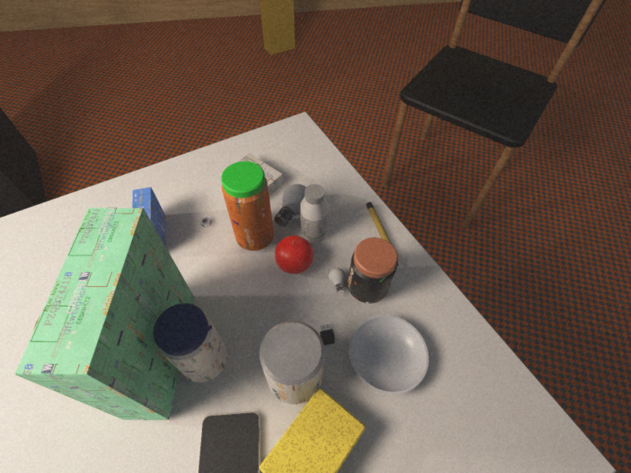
The spot at pixel column 154, row 256 lies at roughly 43 cm from the camera.
The distance of the marker at column 378, row 222 from the spot at pixel column 382, row 342 is about 21 cm.
The distance between the lens and the marker at column 378, row 222 is 65 cm.
The spot at pixel column 314, row 246 has a depth from the camera of 64 cm.
